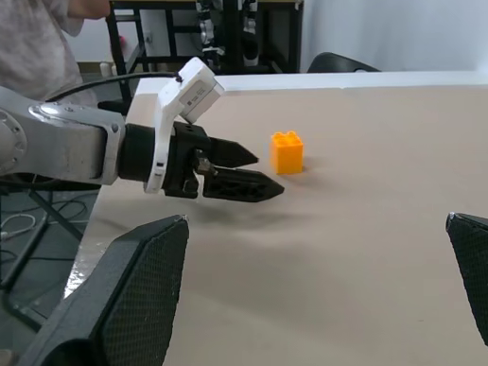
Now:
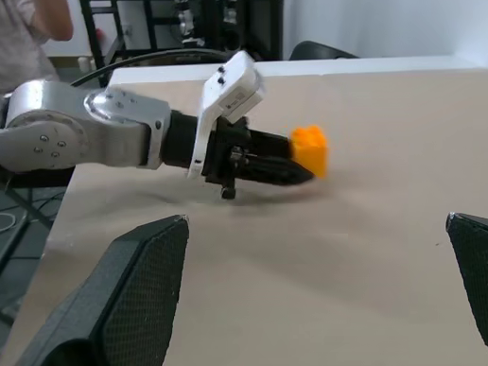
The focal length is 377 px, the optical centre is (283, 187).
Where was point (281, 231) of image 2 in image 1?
[307, 246]
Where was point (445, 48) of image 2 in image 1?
[468, 63]
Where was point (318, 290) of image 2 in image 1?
[345, 308]
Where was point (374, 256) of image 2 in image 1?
[400, 275]
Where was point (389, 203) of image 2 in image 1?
[414, 222]
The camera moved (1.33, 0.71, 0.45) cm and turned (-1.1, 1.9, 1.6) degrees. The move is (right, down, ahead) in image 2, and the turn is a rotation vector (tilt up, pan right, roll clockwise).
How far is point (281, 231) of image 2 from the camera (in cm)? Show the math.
Match in image 1: (307, 246)
Lens distortion: small
Corrected for the turn = (307, 246) rotated by (1.1, -1.9, -1.6) degrees = (296, 238)
Shift in x = 296 − 281 = 15 px
Pixels from centre = 296 − 283 = 13 px
Depth = (focal length × move right − pixels from centre × move ahead) ÷ shift = (377 × 1.33 − 13 × 0.45) ÷ 15 = (501.41 − 5.85) ÷ 15 = 495.56 ÷ 15 = 33.0 cm
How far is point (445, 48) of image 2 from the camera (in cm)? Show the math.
Match in image 1: (468, 63)
Lens distortion: small
Corrected for the turn = (468, 63) rotated by (1.1, -1.9, -1.6) degrees = (450, 52)
Shift in x = 450 − 445 = 5 px, too small to triangulate
Depth ≈ 92.3 cm
